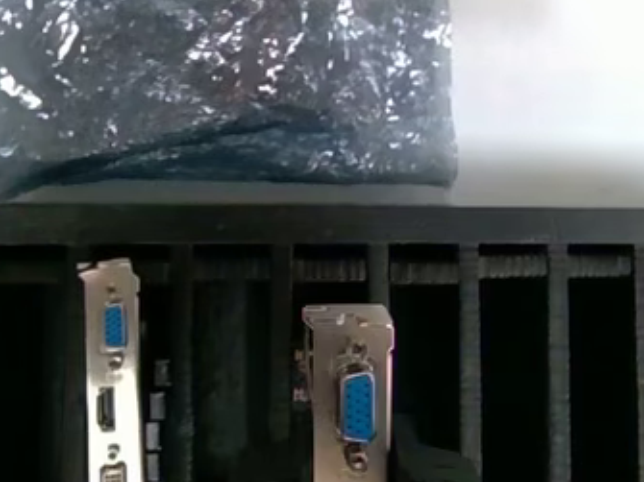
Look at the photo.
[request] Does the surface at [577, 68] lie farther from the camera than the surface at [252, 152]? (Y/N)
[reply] Y.
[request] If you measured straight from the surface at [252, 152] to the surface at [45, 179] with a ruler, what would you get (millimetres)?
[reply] 103 mm.
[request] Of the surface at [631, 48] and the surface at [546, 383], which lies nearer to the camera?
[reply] The surface at [546, 383].
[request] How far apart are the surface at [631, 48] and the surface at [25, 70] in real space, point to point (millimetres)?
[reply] 358 mm.
